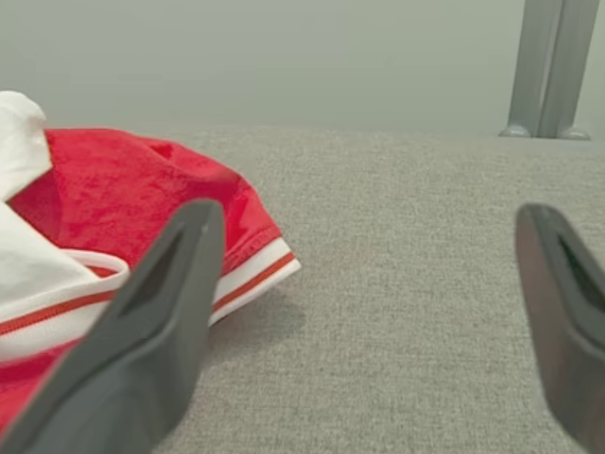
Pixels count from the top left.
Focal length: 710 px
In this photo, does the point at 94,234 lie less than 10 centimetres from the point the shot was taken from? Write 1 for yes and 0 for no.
0
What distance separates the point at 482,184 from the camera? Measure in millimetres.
403 millimetres
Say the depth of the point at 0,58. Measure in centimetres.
78.6 centimetres
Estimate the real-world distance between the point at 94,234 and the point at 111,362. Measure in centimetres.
19.0 centimetres
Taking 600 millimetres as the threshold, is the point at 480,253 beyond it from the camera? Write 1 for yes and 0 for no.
0
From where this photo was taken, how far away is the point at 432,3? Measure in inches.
28.2 inches
